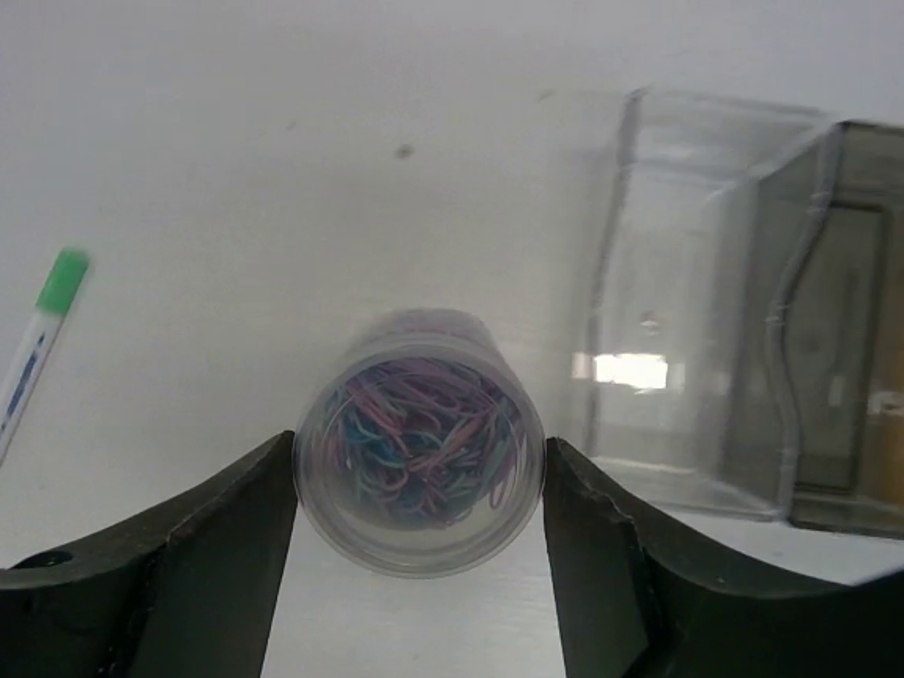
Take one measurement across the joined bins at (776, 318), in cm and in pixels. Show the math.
Real size ≈ 20.4 cm
Edges: (752, 517), (802, 108)
Size in pixels = √((802 − 752)² + (517 − 108)²) = 412 px
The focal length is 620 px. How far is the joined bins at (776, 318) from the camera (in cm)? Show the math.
Distance = focal length × real size / size in pixels = 620 × 20.4 / 412 = 30.7 cm
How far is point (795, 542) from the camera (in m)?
0.303
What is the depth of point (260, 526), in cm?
11.7
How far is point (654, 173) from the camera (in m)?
0.299
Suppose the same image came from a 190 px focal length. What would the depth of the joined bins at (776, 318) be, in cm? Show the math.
Distance = focal length × real size / size in pixels = 190 × 20.4 / 412 = 9.4 cm
